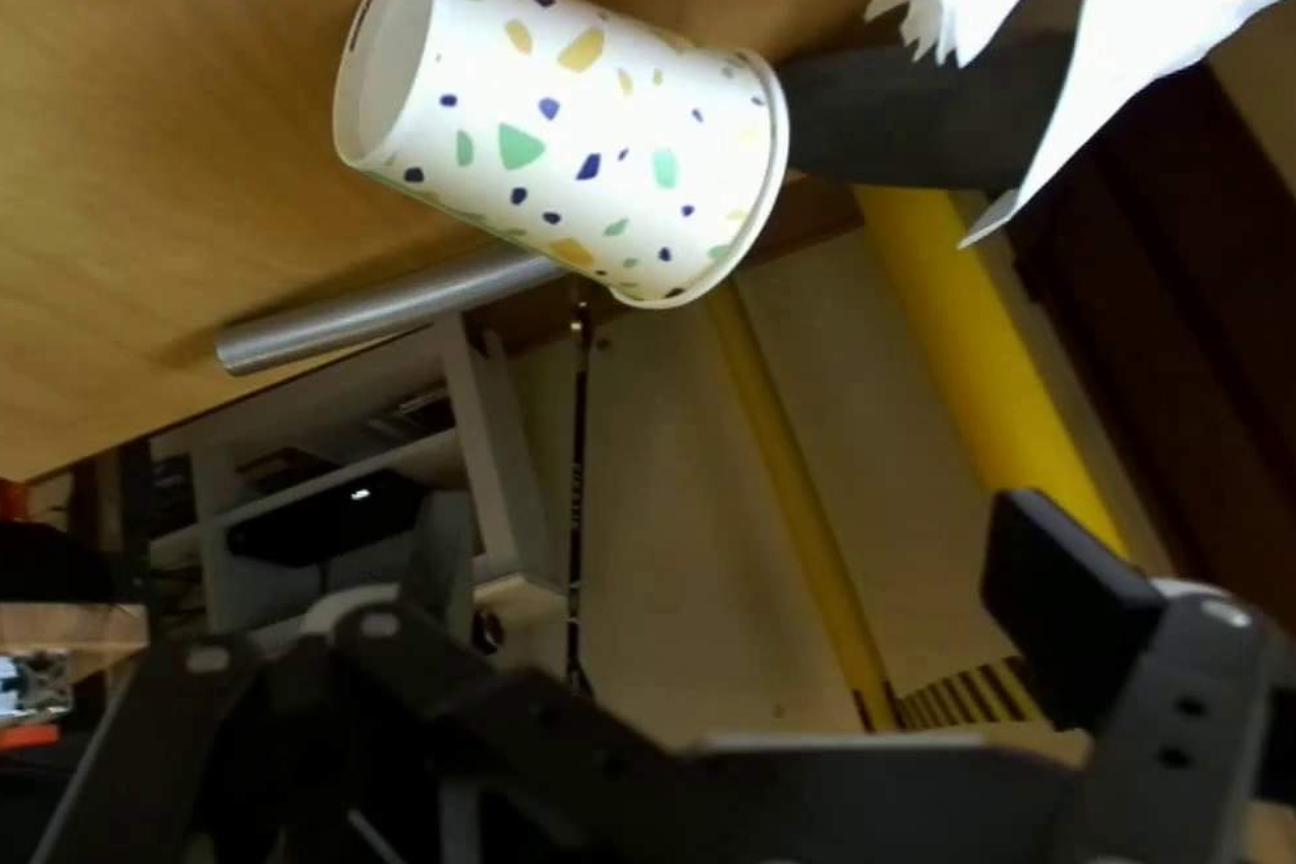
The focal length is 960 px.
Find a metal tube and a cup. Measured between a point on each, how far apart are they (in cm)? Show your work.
Metal tube: at (278, 338), depth ≈ 39.7 cm
Cup: at (657, 133), depth ≈ 24.9 cm
Difference across the image ≈ 14.8 cm
Depth difference = 39.7 - 24.9 = 14.8 cm
Straight-line distance = √(difference across the image² + depth difference²) = √(14.8² + 14.8²) = 20.9 cm
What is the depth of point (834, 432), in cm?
193.4
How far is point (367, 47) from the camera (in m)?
0.253
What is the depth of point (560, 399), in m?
2.013
